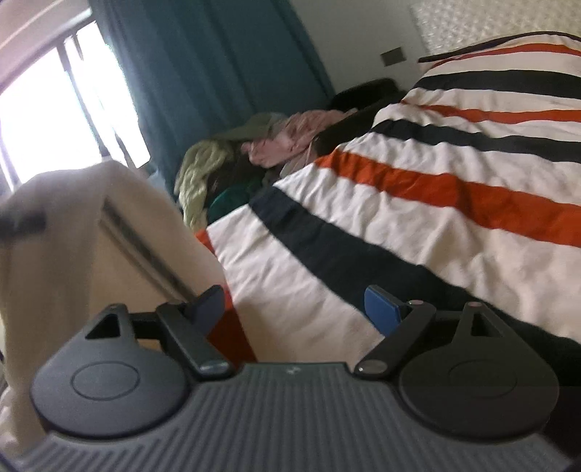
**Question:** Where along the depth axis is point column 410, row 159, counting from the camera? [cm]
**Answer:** Roughly 50.9 cm from the viewpoint.

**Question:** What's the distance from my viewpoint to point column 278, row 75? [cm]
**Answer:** Its depth is about 168.0 cm.

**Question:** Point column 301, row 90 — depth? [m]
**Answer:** Close to 1.774 m.

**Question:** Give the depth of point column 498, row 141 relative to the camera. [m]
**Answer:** Point column 498, row 141 sits about 0.398 m away.

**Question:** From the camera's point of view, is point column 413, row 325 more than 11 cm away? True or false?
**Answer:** False

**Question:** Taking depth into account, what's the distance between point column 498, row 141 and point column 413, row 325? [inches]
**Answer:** ~20.5 in

